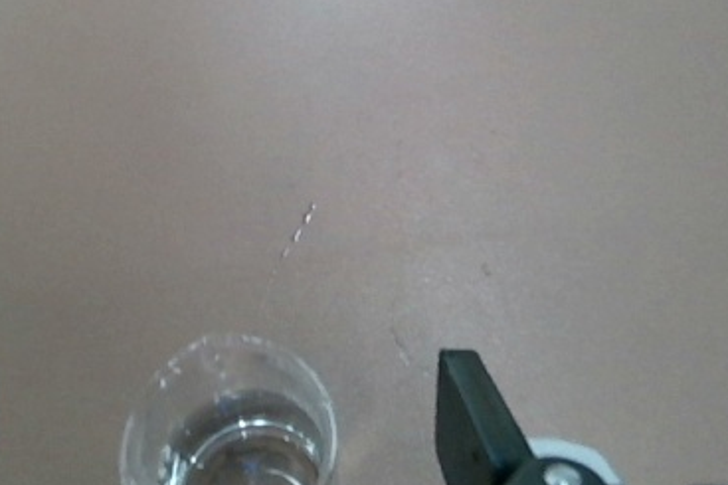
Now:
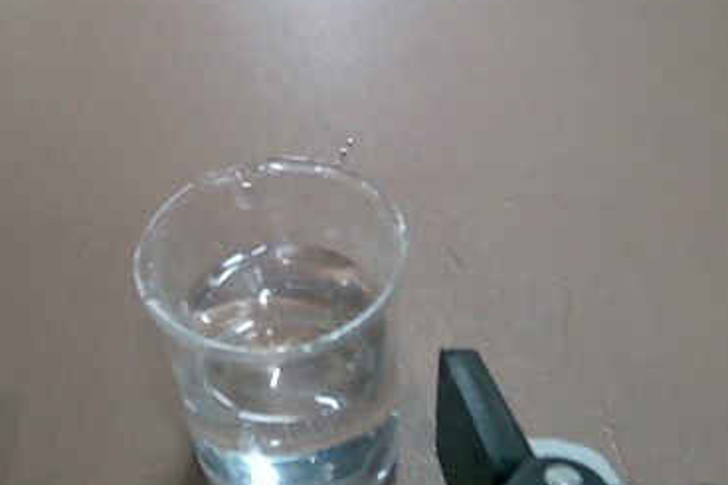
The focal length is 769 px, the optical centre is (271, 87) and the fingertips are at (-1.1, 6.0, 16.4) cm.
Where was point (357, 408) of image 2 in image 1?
out of view
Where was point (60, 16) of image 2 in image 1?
[44, 38]
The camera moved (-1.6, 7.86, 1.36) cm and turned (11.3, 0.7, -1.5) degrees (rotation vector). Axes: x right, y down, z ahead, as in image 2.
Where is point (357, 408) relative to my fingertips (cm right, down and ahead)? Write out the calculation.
In image 1: out of view, so can't triangulate
Depth ≈ 14.9 cm
Right of the camera = (x - centre x) * depth / focal length = (357 - 271) * 14.9 / 769 = 1.7 cm
Down from the camera = (y - centre y) * depth / focal length = (408 - 87) * 14.9 / 769 = 6.2 cm
Offset = (right, down, depth) - fingertips = (1.7, 6.2, 14.9) - (-1.1, 6.0, 16.4) = (2.8, 0.2, -1.5) cm
Would closing now pinch that exact spot? maybe
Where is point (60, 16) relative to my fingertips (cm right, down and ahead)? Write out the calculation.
In image 1: (44, 38)
Lens distortion: small
Corrected for the turn = (44, 38) rotated by (-11.3, -0.7, 1.5) degrees = (32, 184)
Shift in y = 184 - 16 = 168 px
Pixels from centre = 184 - 87 = 97 px
Depth = (focal length * move down - pixels from centre * move ahead) / shift = (769 * 7.86 - 97 * 1.36) / 168 = (6044.34 - 131.92) / 168 = 5912.42 / 168 = 35.2 cm
Right of the camera = (x - centre x) * depth / focal length = (60 - 271) * 35.2 / 769 = -9.7 cm
Down from the camera = (y - centre y) * depth / focal length = (16 - 87) * 35.2 / 769 = -3.2 cm
Offset = (right, down, depth) - fingertips = (-9.7, -3.2, 35.2) - (-1.1, 6.0, 16.4) = (-8.6, -9.2, 18.8) cm
Would closing now pinch that exact spot? no
